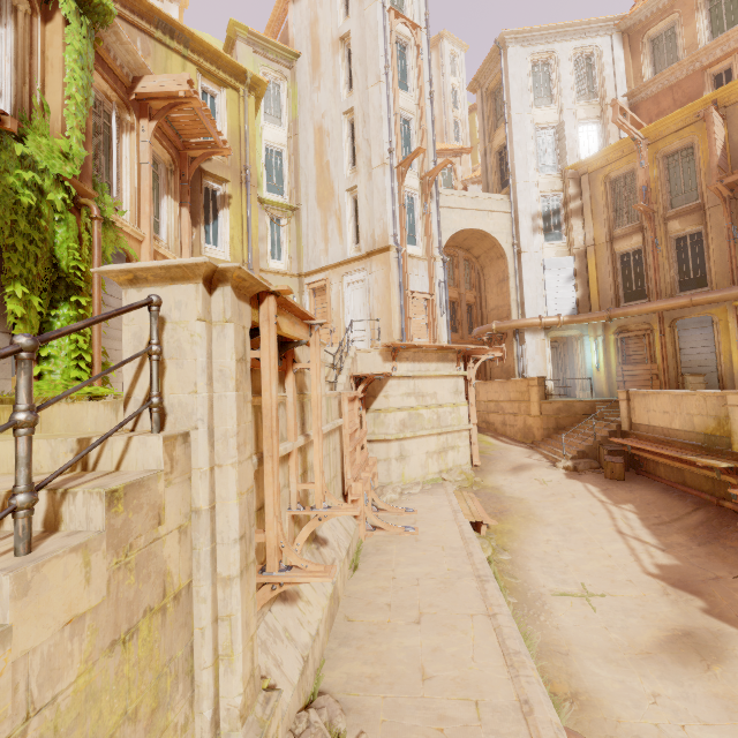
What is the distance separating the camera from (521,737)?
3.72 m

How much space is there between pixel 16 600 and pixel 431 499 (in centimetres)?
1126

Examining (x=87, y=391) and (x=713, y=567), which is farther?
(x=713, y=567)

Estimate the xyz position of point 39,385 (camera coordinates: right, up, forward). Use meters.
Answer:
(-6.01, -0.31, 6.73)

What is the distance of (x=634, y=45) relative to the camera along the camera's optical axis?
64.3 feet

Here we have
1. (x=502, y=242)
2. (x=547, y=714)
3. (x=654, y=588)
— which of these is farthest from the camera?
(x=502, y=242)

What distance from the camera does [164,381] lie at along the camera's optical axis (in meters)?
2.80

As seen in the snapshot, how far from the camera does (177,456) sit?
2582mm

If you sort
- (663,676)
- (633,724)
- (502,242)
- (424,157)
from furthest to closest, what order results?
(502,242) > (424,157) > (663,676) > (633,724)

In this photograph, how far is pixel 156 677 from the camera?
228cm

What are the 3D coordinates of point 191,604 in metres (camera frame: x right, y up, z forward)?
(-1.28, -1.71, 2.67)

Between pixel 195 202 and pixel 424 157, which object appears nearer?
pixel 195 202

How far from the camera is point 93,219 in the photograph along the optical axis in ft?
25.3

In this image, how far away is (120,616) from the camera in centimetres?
203

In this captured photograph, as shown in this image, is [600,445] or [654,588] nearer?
[654,588]

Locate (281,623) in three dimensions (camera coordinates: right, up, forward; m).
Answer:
(-1.02, -2.99, 4.34)

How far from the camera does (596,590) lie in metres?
7.82

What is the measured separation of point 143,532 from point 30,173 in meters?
7.92

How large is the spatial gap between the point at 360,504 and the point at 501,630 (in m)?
4.06

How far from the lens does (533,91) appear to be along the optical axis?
20.8 m

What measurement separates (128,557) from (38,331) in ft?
23.7

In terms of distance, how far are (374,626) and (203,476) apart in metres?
4.38

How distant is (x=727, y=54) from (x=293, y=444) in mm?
25800
